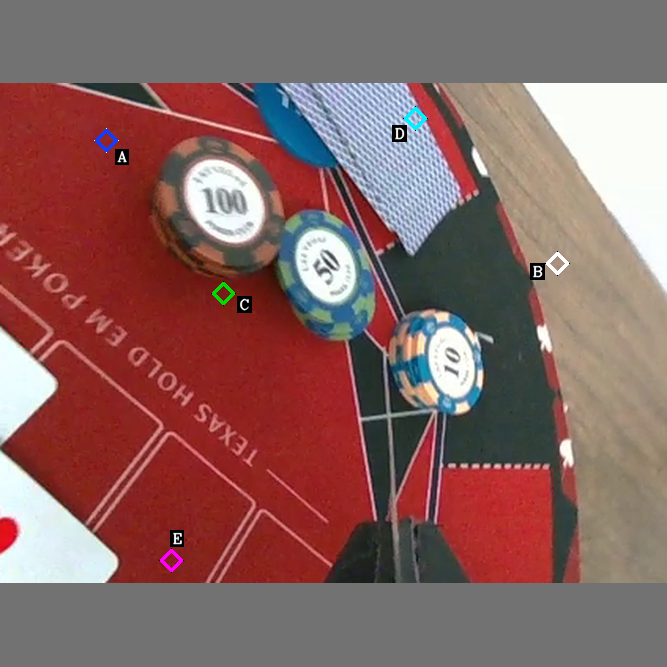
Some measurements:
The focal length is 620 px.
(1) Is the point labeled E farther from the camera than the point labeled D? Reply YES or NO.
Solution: NO
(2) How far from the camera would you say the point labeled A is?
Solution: ~7.1 inches
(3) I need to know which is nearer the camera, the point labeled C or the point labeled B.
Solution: the point labeled C
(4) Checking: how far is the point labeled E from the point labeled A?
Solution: ~4.6 inches
